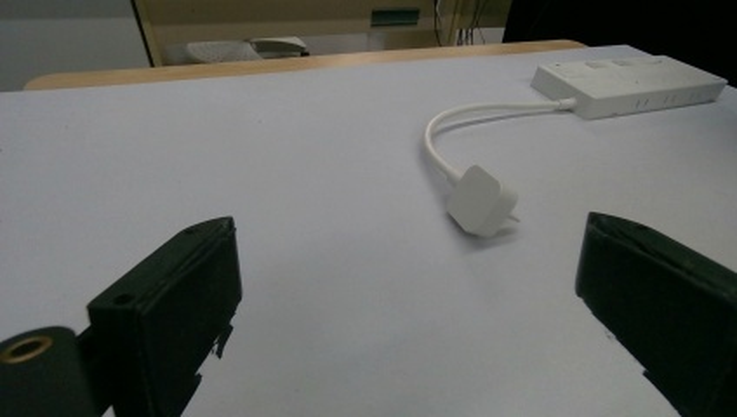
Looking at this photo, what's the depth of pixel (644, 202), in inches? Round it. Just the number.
11
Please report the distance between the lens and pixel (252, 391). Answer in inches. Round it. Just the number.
6
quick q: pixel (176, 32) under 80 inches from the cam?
Yes.
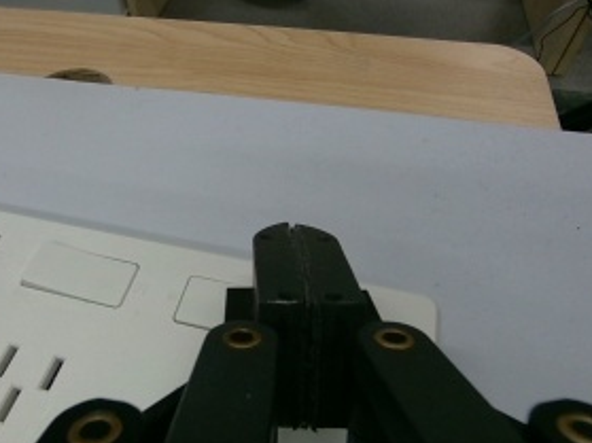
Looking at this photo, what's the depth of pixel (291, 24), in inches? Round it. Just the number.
58
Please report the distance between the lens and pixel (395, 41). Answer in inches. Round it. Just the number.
11
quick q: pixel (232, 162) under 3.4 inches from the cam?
No.
